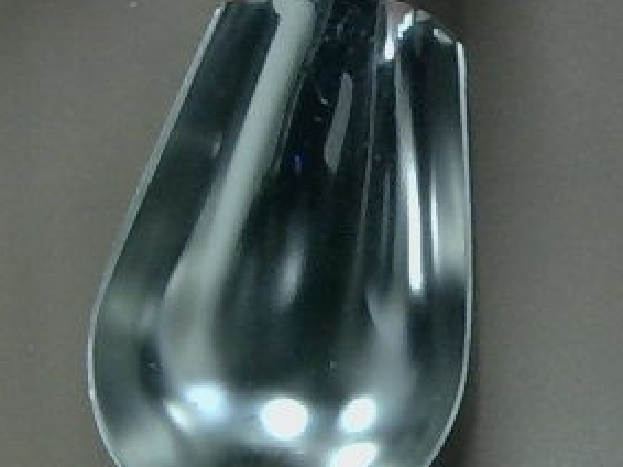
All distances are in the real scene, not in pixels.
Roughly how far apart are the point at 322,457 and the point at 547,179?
10.2 centimetres

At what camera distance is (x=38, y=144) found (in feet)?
1.076

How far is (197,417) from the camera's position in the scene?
290 mm

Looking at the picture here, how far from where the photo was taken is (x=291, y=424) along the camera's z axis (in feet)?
0.941

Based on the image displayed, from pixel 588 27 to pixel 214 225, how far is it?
12.2cm

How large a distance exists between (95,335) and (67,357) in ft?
0.145

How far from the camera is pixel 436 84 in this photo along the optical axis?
0.286 metres

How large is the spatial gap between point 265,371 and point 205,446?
0.027m

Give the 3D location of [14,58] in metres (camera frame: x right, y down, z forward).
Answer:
(-0.092, -0.055, 0.326)

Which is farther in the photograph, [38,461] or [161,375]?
[38,461]

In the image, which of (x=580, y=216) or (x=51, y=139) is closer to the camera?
(x=580, y=216)

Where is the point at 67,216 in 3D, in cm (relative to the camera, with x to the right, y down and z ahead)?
(-7.5, -0.6, 32.8)

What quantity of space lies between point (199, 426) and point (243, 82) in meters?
0.095

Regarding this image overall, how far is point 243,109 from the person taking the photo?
0.944ft

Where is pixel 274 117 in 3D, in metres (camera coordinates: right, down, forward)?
(-0.010, -0.032, 0.285)

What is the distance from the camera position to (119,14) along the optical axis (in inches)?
12.51

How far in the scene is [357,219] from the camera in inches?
11.11

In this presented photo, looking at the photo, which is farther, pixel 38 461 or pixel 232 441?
pixel 38 461

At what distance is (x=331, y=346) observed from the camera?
28.3cm

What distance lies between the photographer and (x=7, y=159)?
0.330 meters

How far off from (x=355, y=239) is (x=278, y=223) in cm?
2.1
